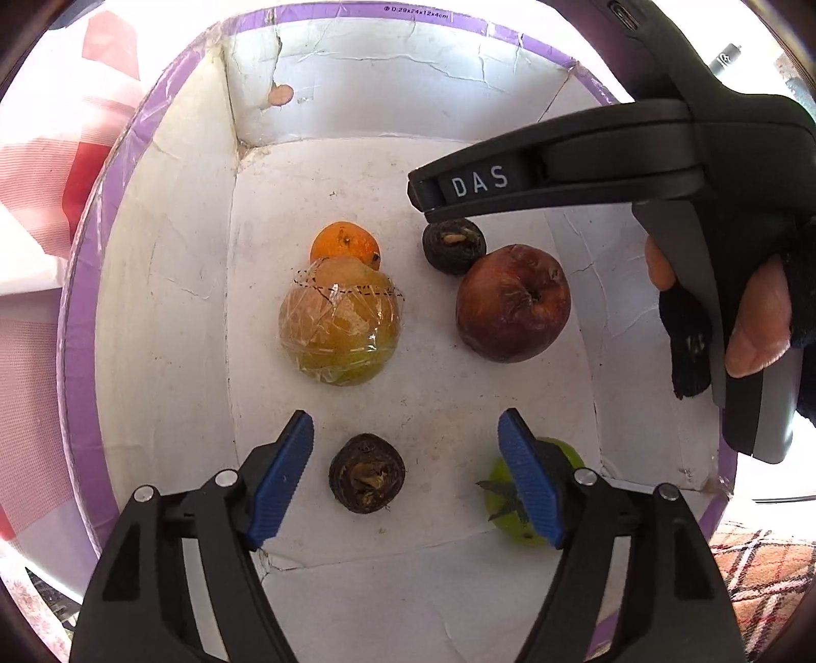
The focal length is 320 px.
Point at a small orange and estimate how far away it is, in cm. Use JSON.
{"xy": [346, 244], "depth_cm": 15.3}
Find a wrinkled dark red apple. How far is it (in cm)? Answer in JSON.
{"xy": [513, 304], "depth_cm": 14.3}
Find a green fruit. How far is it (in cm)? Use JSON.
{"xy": [503, 503], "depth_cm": 13.4}
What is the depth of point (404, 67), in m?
0.156
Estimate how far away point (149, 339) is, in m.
0.084
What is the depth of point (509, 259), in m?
0.150
